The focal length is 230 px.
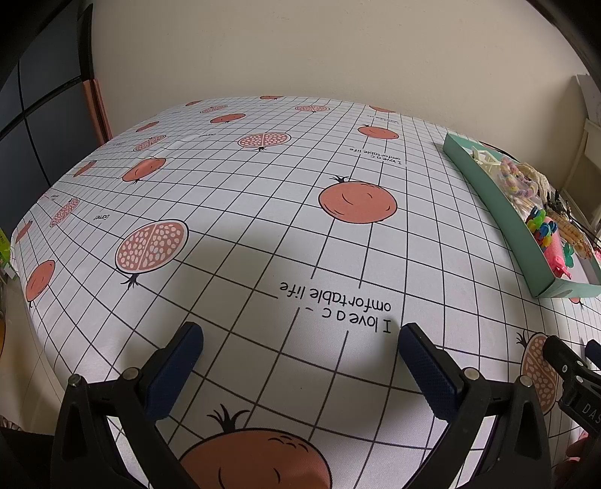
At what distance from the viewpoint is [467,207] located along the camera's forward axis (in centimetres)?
19.5

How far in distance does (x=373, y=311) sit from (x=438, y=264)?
0.222ft

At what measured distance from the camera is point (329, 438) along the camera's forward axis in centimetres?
8.1

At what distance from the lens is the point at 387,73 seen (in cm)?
39.9

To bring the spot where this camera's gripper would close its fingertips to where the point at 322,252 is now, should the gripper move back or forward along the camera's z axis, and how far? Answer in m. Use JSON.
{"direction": "forward", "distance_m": 0.022}

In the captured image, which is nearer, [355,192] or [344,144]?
[355,192]

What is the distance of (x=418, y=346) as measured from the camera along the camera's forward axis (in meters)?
0.087

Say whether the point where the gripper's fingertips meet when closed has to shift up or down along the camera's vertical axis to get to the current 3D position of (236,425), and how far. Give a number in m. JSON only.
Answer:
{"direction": "down", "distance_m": 0.043}

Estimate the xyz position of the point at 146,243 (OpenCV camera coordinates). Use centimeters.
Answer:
(-12.6, -1.3, 16.0)

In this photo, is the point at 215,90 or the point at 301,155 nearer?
the point at 301,155

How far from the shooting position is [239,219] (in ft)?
0.576

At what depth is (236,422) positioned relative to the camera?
0.281 ft

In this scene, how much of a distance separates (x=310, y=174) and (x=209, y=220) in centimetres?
10.9

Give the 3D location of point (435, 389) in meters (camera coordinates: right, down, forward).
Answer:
(0.052, 0.050, 0.067)

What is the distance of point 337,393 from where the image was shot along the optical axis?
0.096 meters

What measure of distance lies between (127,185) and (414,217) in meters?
0.336

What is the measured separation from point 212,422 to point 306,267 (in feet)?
0.345

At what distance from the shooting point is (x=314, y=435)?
82mm

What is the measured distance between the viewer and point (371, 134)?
31.4 centimetres

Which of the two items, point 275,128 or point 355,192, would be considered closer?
point 355,192

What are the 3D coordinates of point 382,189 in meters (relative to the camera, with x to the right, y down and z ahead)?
(0.080, -0.067, 0.205)

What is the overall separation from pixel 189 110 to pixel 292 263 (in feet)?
2.087

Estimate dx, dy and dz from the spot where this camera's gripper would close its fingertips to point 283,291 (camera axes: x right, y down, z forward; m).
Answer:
(-0.009, -0.016, 0.003)

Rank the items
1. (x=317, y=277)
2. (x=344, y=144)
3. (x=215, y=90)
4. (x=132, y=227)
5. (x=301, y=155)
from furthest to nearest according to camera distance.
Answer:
(x=215, y=90) → (x=344, y=144) → (x=301, y=155) → (x=132, y=227) → (x=317, y=277)

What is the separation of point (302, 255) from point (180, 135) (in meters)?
0.364

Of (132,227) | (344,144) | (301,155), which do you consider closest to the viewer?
(132,227)

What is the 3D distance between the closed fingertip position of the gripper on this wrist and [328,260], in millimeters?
43
